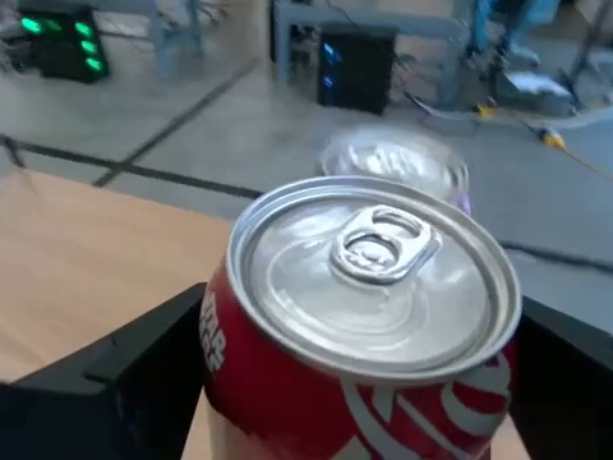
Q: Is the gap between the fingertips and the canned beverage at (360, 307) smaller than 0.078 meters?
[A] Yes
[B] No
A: A
